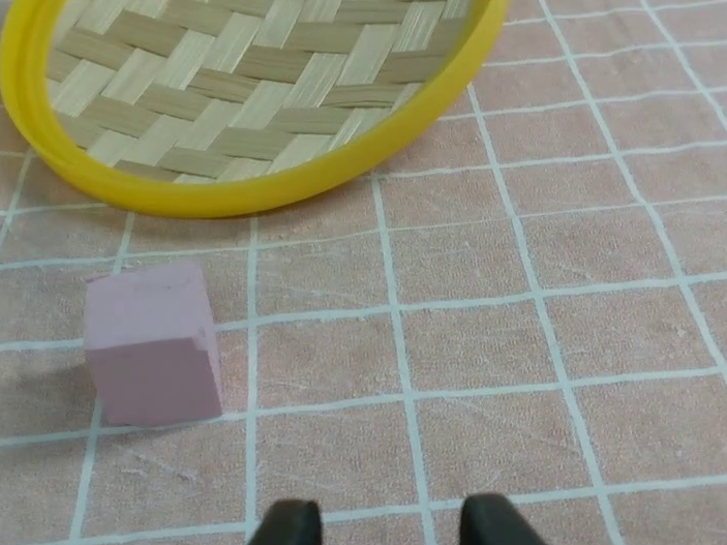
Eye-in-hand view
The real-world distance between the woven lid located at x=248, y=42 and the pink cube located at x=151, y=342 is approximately 20.3 cm.
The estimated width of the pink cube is 3.6 cm.
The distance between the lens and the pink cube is 26.2 cm.
